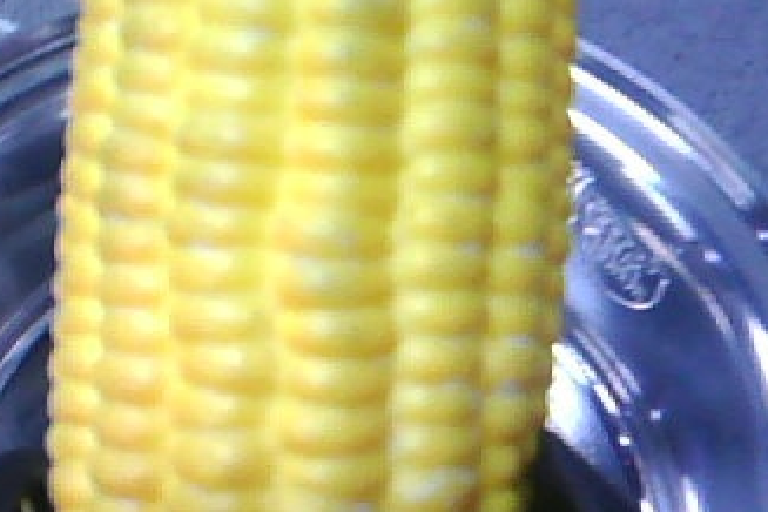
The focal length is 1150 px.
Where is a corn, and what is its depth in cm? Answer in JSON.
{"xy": [315, 238], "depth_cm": 8.5}
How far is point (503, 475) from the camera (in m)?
0.093
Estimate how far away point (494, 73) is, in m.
0.091
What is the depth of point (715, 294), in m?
0.254
